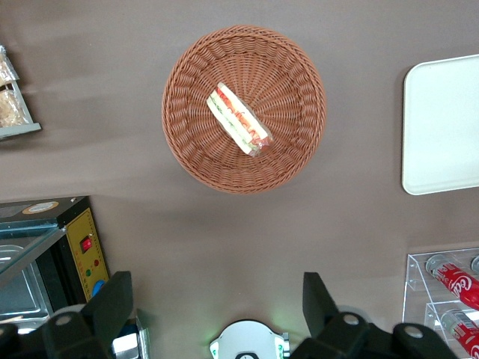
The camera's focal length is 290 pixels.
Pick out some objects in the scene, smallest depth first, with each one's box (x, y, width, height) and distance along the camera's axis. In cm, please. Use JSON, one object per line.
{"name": "packaged bread", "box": [207, 82, 66, 75], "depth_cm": 47.6}
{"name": "black and yellow oven", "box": [0, 197, 109, 135], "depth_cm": 50.3}
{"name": "brown wicker basket", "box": [162, 25, 164, 169], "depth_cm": 53.2}
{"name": "white tray", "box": [403, 55, 76, 140], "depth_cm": 57.0}
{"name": "red soda bottle", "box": [426, 254, 53, 56], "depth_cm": 58.4}
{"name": "red soda bottle", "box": [441, 309, 38, 50], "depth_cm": 62.4}

